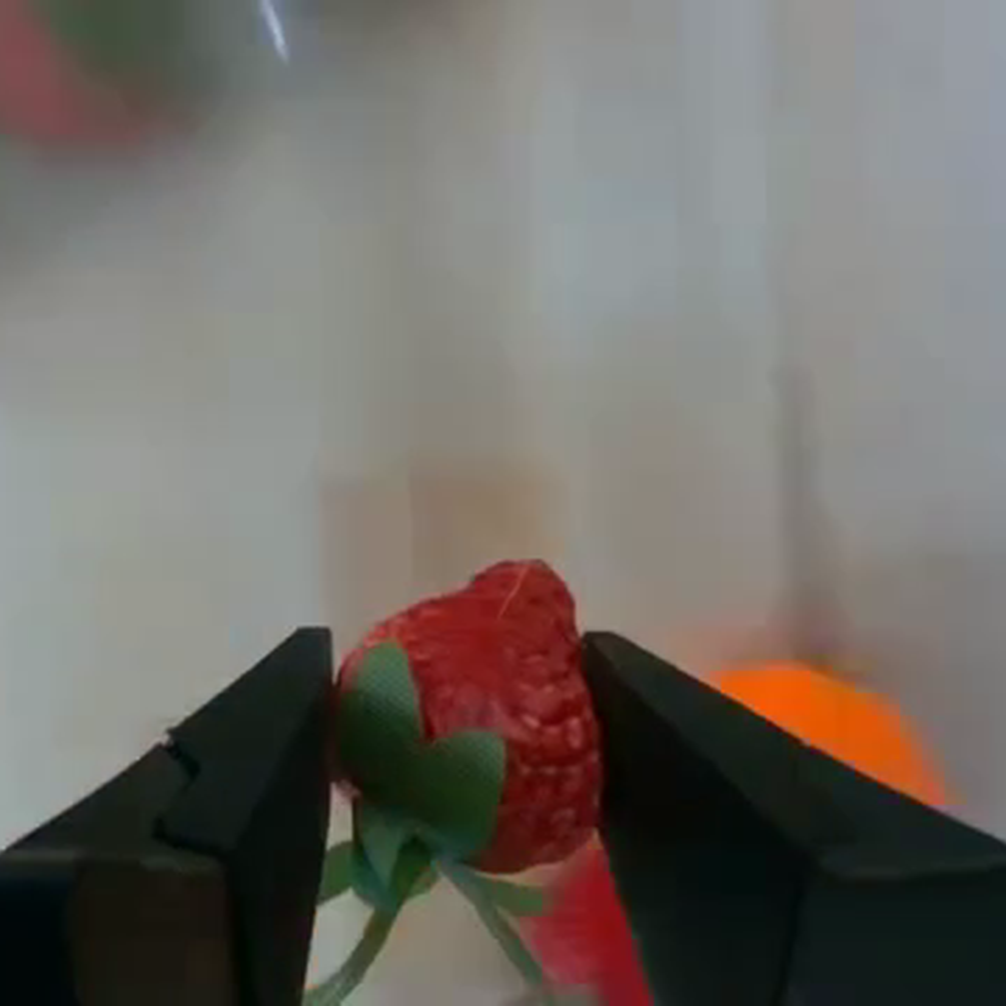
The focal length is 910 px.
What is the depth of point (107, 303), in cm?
17.4
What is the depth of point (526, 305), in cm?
16.2
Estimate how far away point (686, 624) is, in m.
0.165
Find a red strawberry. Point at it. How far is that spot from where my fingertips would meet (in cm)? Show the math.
Where the fingertips would meet: pixel (455, 670), depth ≈ 11.0 cm
Red strawberry: pixel (490, 638), depth ≈ 9.2 cm
Ahead = object depth − fingertip depth = 9.2 − 11.0 = -1.8 cm
Right of the fingertips ≈ 0.2 cm
Down from the fingertips ≈ -0.6 cm
Total distance = √(ahead² + right² + down²) = √((-1.8)² + 0.2² + (-0.6)²) = 1.9 cm
